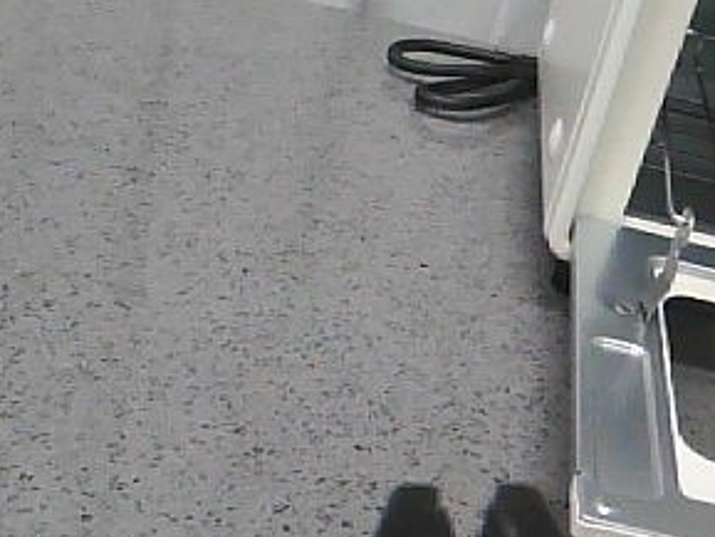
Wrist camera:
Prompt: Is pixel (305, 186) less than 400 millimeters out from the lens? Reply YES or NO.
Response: NO

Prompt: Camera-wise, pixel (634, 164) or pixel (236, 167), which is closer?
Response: pixel (634, 164)

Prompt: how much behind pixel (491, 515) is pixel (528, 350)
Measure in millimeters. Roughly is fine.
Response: around 341 millimeters

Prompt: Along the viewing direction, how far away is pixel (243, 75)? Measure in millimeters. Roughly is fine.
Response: around 598 millimeters

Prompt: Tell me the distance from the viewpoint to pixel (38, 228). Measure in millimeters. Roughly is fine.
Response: around 452 millimeters

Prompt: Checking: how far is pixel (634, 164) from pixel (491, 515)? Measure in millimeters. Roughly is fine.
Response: around 352 millimeters

